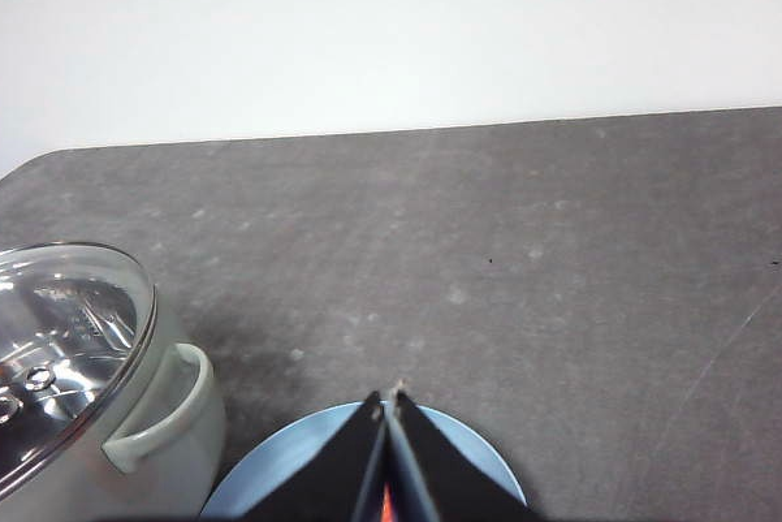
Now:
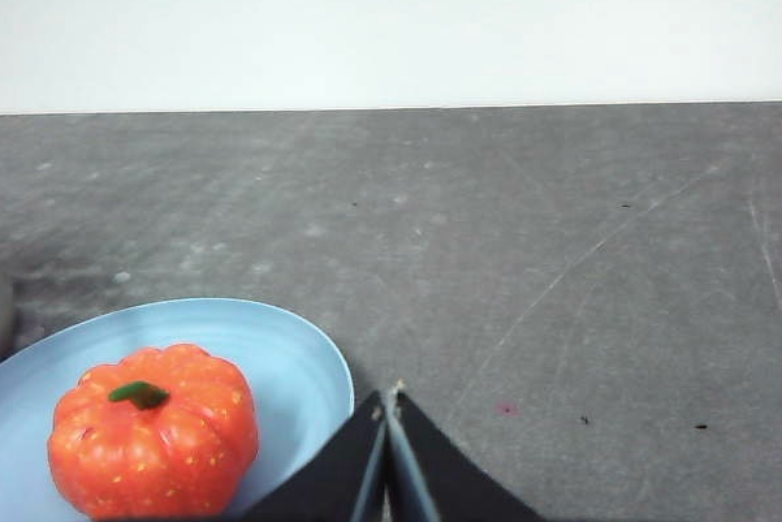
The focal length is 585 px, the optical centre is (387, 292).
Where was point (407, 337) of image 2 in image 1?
[565, 436]
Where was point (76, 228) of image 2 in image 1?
[244, 293]
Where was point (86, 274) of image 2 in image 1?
[265, 350]
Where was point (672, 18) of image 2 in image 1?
out of view
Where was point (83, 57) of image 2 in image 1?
[214, 91]
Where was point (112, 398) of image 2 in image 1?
out of view
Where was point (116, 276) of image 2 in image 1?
[291, 354]
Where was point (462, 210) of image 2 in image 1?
[601, 269]
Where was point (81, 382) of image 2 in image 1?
out of view
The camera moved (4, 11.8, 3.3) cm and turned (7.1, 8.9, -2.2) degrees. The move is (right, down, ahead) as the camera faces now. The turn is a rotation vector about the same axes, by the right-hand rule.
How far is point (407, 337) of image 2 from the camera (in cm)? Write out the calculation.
Same point in image 1: (565, 436)
Lens distortion: small
With the camera's turn undone = (565, 436) rotated by (-7.1, -8.9, 2.2) degrees = (467, 515)
Parallax in y = 515 - 337 = 178 px
Pixels from centre = 515 - 292 = 223 px
Depth = (focal length · move down - pixels from centre · move ahead) / parallax = (585 · 11.8 - 223 · 3.3) / 178 = (6903 - 735.9) / 178 = 6167.1 / 178 = 34.6 cm
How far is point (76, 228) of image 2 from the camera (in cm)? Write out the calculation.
Same point in image 1: (244, 293)
Lens distortion: small
With the camera's turn undone = (244, 293) rotated by (-7.1, -8.9, 2.2) degrees = (140, 360)
Parallax in y = 360 - 228 = 132 px
Pixels from centre = 360 - 292 = 68 px
Depth = (focal length · move down - pixels from centre · move ahead) / parallax = (585 · 11.8 - 68 · 3.3) / 132 = (6903 - 224.4) / 132 = 6678.6 / 132 = 50.6 cm
